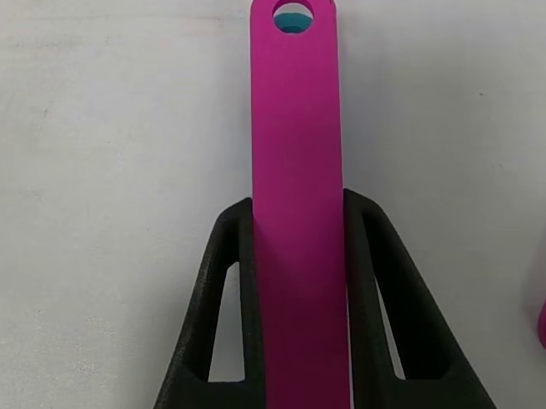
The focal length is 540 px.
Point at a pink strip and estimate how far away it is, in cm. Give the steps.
Location: (295, 139)
Endpoints: (254, 229), (342, 226)
Apparent size = sqrt((342 - 254)^2 + (229 - 226)^2) = 88 px
Physical size ≈ 1.9 cm
Depth = focal length * physical size / apparent size = 540 * 1.9 / 88 = 11.7 cm
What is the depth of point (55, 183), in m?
0.14
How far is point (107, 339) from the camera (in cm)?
13.5
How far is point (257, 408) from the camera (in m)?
0.08
